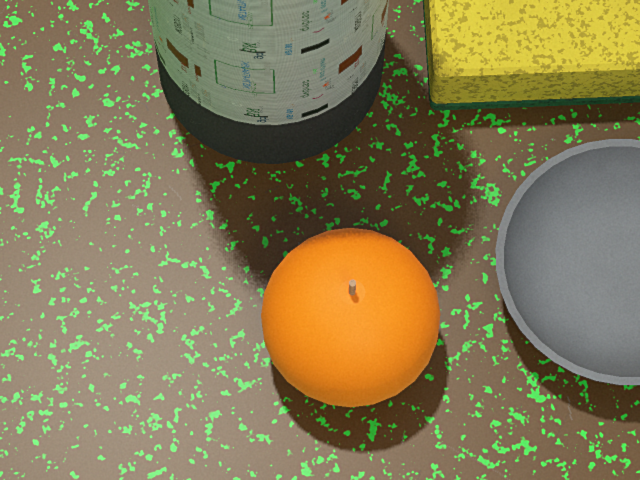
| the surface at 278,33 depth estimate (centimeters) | 78.9 |
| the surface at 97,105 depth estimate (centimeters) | 91.0 |
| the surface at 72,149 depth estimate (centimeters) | 90.4 |
